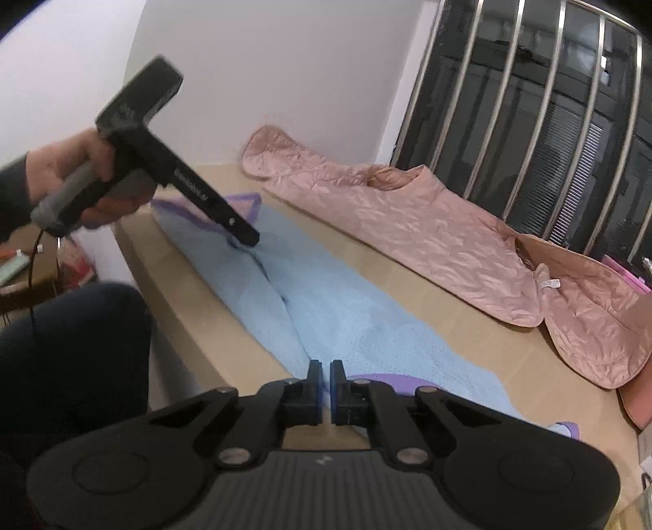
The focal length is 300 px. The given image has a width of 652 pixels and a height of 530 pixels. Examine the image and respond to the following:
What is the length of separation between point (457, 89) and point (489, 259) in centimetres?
58.9

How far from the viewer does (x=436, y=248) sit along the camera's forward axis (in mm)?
468

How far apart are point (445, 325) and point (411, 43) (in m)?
1.111

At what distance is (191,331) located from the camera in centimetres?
19.9

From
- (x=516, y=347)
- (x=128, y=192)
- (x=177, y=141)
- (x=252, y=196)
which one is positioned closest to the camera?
(x=128, y=192)

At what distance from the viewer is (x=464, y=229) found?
2.149 ft

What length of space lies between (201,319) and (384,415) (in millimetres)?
173

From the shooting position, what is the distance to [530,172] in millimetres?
685

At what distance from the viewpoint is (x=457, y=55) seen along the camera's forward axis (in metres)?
0.725

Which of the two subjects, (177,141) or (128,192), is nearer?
(128,192)

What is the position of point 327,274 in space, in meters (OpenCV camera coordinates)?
(0.002, -0.022, 0.299)

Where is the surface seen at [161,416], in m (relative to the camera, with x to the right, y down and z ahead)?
(-0.044, 0.032, 0.069)

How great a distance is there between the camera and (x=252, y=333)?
211 mm

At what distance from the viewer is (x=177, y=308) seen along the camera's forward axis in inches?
8.44

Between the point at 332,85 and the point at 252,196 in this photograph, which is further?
the point at 332,85

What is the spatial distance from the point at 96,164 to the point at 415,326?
302mm

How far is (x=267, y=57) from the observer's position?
0.555 metres
